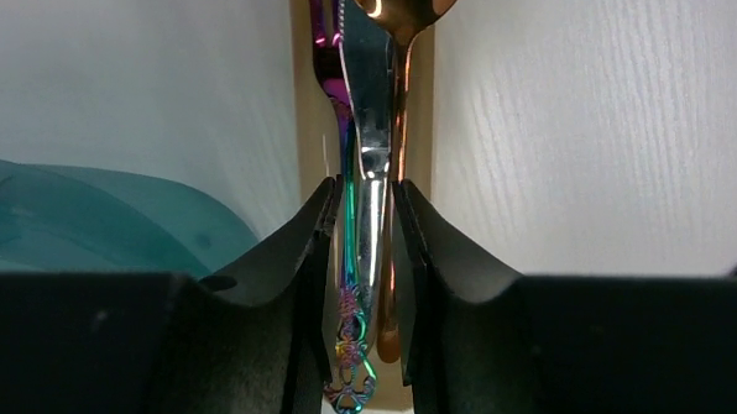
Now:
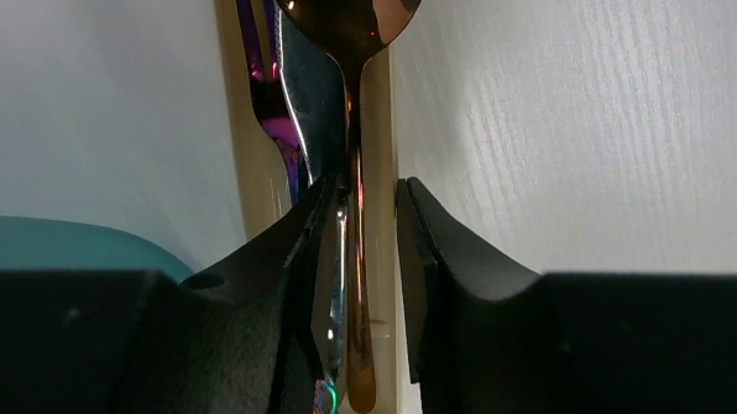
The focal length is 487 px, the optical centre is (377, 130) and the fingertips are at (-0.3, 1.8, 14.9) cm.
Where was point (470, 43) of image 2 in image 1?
[502, 22]
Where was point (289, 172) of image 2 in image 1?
[341, 128]
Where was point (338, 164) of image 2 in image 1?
[385, 123]
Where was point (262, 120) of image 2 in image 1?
[322, 79]
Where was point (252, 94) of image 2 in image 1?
[314, 58]
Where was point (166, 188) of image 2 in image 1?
[226, 147]
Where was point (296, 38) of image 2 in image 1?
[357, 13]
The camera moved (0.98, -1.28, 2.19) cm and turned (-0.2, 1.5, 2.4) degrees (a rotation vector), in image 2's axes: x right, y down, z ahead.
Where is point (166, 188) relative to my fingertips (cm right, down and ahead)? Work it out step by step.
Same point in image 1: (226, 147)
Lens distortion: small
With the camera's turn undone = (226, 147) rotated by (0.2, -1.5, -2.4) degrees = (213, 152)
Parallax in x = 213 − 166 = 47 px
Pixels from centre = 213 − 377 = -164 px
Depth = (focal length × move right − pixels from centre × move ahead) / parallax = (487 × 0.98 − (-164) × 2.19) / 47 = (477.26 − (-359.16)) / 47 = 836.42 / 47 = 17.8 cm
Right of the camera = (x − centre x) × depth / focal length = (166 − 377) × 17.8 / 487 = -7.7 cm
Down from the camera = (y − centre y) × depth / focal length = (188 − 130) × 17.8 / 487 = 2.1 cm
Offset = (right, down, depth) − fingertips = (-7.7, 2.1, 17.8) − (-0.3, 1.8, 14.9) = (-7.4, 0.3, 2.9) cm
Between the fingers? no
